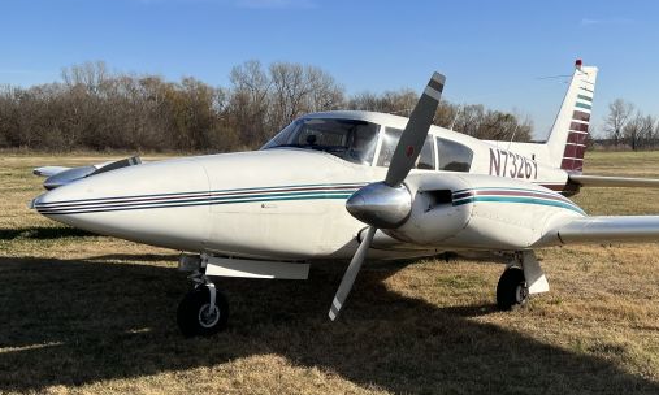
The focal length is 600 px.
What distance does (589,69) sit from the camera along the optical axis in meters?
11.7

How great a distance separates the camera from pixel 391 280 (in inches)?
355

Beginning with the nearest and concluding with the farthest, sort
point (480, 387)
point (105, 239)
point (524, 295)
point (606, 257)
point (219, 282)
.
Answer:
point (480, 387) < point (524, 295) < point (219, 282) < point (606, 257) < point (105, 239)

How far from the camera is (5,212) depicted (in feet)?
54.6

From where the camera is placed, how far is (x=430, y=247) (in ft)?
19.5

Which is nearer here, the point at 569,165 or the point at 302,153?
the point at 302,153

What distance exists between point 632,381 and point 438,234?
204 centimetres

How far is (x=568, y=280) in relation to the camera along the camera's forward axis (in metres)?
8.77

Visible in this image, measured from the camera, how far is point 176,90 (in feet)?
266

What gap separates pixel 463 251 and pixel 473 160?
1.95 m

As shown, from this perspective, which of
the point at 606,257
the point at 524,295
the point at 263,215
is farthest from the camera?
the point at 606,257

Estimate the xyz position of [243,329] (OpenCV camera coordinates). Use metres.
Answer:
(-0.91, 1.41, 6.42)

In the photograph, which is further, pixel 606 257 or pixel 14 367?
pixel 606 257

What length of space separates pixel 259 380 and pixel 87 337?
2.21 meters

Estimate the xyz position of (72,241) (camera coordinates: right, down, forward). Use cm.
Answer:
(-516, 88, 1228)

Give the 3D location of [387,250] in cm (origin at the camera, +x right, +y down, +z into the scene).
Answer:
(65, 58, 661)

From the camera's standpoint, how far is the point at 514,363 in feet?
17.8

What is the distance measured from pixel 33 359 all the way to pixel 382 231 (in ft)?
11.2

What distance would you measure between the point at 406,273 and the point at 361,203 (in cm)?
459

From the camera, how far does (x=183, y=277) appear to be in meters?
8.95

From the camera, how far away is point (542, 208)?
6369 mm

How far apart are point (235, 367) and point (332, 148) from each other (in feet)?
8.58
